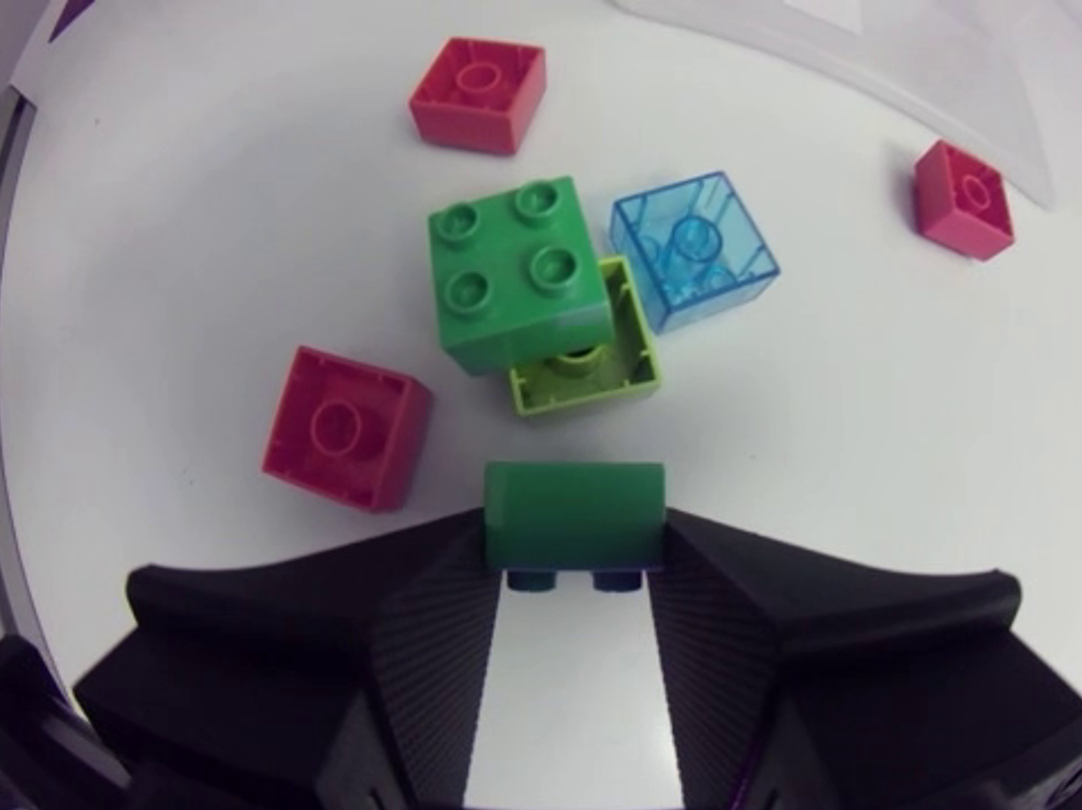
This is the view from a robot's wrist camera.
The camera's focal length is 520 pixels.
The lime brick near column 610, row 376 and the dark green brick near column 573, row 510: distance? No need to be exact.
0.03 m
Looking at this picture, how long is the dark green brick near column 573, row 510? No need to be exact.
0.03 m
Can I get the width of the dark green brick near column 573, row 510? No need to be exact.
0.02 m
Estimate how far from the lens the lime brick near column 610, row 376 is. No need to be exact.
0.12 m
